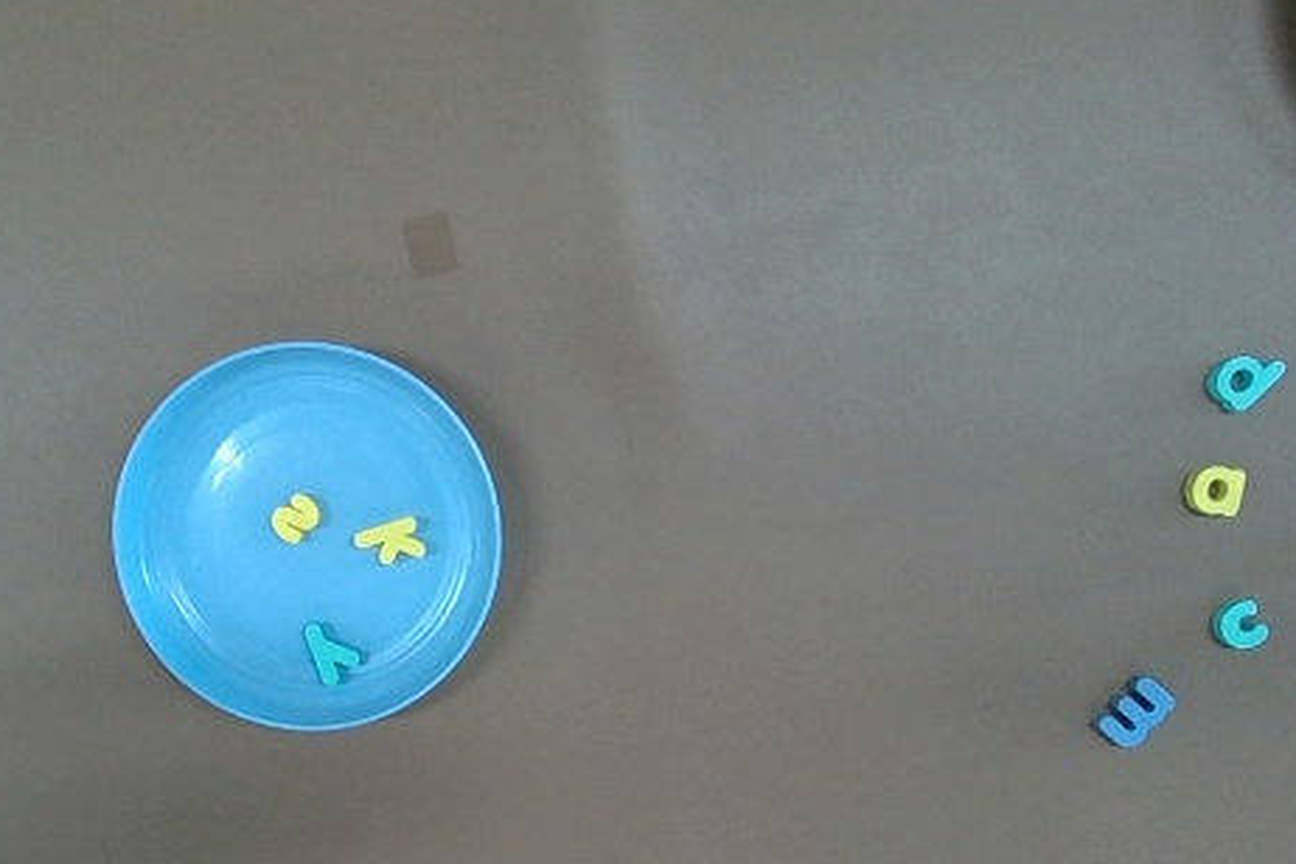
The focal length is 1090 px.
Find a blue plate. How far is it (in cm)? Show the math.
Pixel: (186, 635)
Edge pixels: (113, 537), (503, 537)
Span in pixels = 503 − 113 = 390 px
Actual span ≈ 19.8 cm
Distance from the camera = focal length × actual span / span in pixels = 1090 × 19.8 / 390 = 55.3 cm
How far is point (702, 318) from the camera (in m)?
0.551
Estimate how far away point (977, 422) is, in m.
0.553
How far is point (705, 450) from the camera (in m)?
0.560
